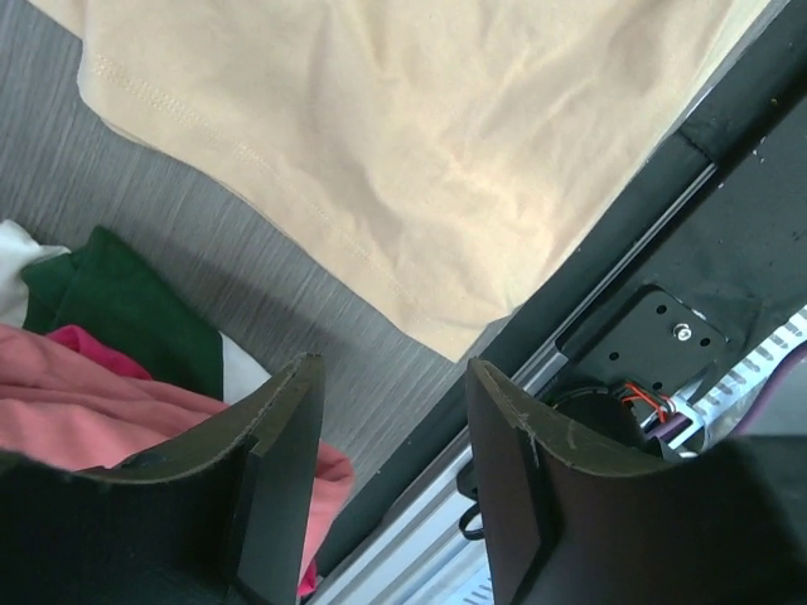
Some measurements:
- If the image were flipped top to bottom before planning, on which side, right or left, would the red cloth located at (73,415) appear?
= left
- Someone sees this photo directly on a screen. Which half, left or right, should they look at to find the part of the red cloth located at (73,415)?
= left
